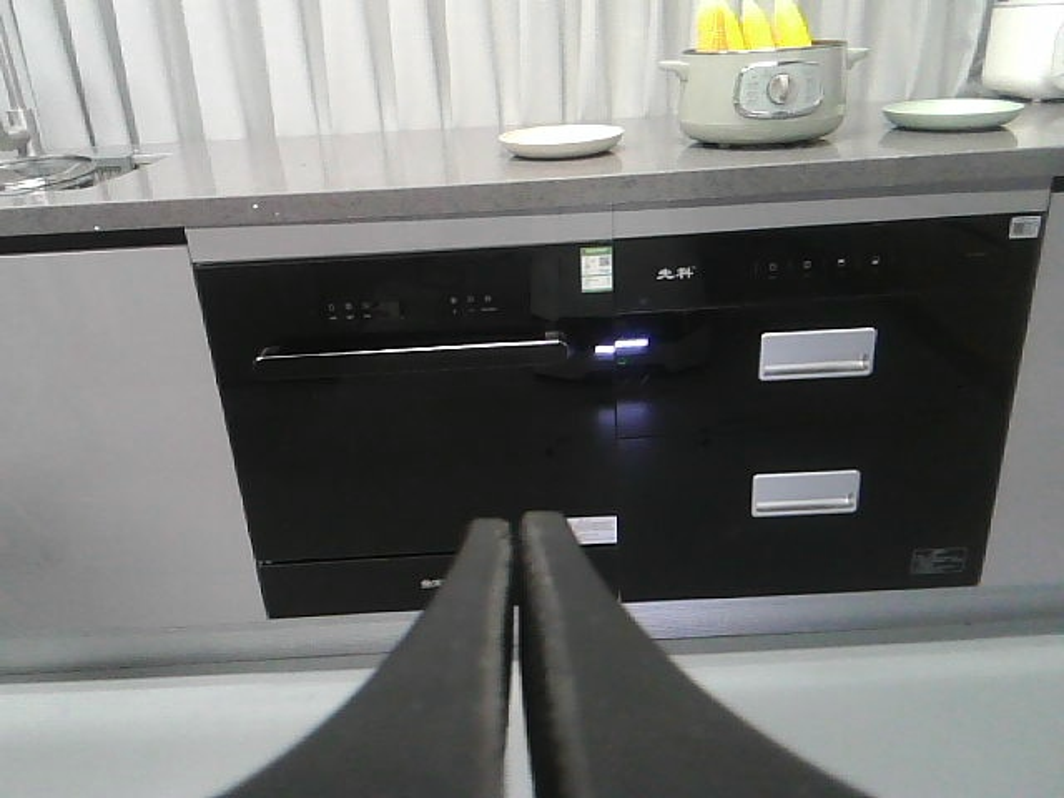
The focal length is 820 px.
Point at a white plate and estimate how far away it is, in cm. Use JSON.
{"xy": [918, 115], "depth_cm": 123.3}
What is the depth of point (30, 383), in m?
1.200
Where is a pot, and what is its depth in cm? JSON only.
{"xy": [782, 95], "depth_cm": 113.2}
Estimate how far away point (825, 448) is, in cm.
126.4
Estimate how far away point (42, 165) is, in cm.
142.8
